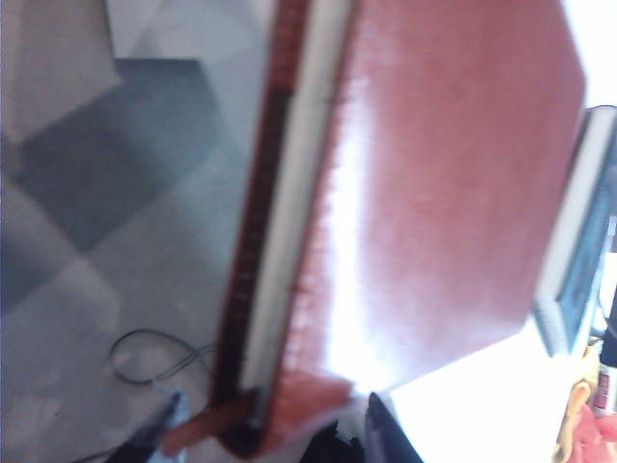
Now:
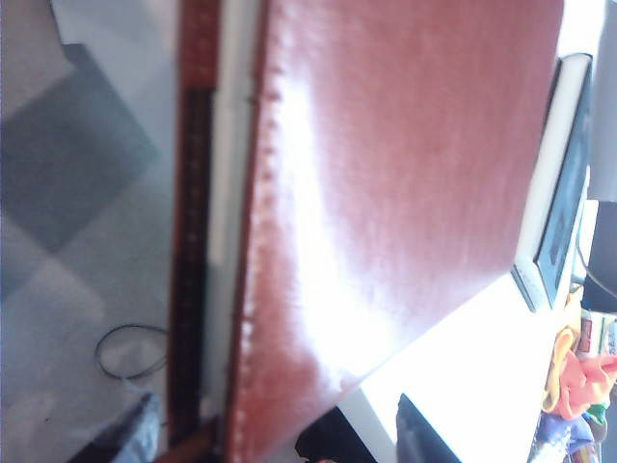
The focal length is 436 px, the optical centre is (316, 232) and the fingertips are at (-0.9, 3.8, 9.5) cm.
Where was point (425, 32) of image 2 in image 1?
[471, 78]
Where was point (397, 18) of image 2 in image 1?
[449, 59]
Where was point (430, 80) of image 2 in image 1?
[471, 121]
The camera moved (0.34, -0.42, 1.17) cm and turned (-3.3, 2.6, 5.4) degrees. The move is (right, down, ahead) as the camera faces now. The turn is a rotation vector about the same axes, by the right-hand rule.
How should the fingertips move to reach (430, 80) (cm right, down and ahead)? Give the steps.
Match in image 1: (471, 121)
Lens distortion: small
Without the rotation = (471, 121) rotated by (3.3, -2.6, -5.4) degrees = (439, 82)
Parallax in x = 439 - 430 = 9 px, too small to triangulate
Estimated depth ≈ 10.1 cm
Right of the camera = (x - centre x) * depth / focal length = (430 - 316) * 10.1 / 436 = 2.6 cm
Down from the camera = (y - centre y) * depth / focal length = (80 - 232) * 10.1 / 436 = -3.5 cm
From the fingertips = (right, down, depth) - fingertips = (2.6, -3.5, 10.1) - (-0.9, 3.8, 9.5) = (3.5, -7.3, 0.6) cm
Would the fingertips close on that exact spot? no
